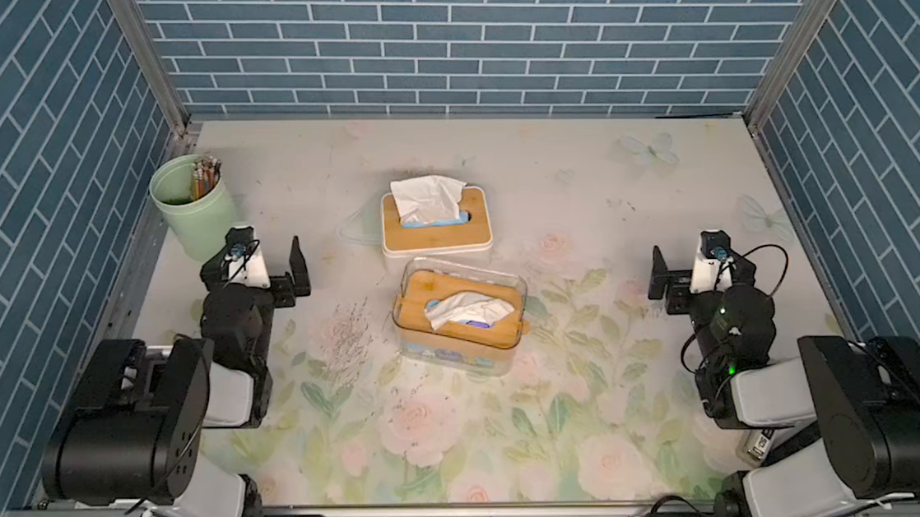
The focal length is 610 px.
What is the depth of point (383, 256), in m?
0.97
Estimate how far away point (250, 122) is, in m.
1.24
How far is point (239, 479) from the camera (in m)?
0.65
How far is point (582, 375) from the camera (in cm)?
89.6
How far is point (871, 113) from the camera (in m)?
0.94
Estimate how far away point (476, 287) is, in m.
0.90
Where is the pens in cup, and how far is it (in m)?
(204, 173), 0.906 m
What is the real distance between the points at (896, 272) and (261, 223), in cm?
100.6
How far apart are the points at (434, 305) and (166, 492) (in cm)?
48.1
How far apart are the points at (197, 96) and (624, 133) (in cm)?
86.6
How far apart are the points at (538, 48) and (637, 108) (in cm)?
27.7
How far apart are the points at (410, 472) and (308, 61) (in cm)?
73.4
